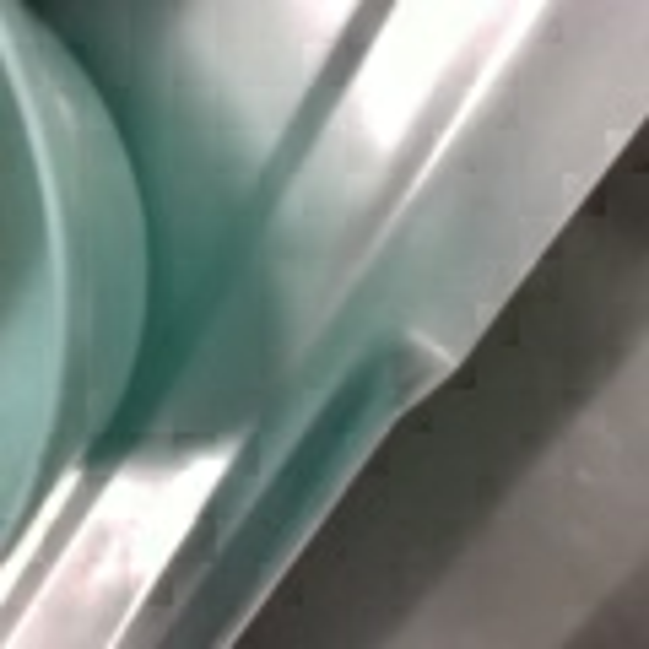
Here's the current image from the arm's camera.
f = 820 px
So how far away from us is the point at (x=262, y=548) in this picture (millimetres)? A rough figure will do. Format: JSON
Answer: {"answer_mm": 142}
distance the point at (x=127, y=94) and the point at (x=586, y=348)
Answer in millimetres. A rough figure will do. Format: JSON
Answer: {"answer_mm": 116}
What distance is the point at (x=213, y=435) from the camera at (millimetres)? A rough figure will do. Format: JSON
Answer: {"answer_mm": 154}
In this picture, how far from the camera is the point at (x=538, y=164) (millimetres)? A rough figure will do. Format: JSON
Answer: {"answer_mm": 123}
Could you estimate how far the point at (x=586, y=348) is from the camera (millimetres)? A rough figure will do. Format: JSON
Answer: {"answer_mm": 195}
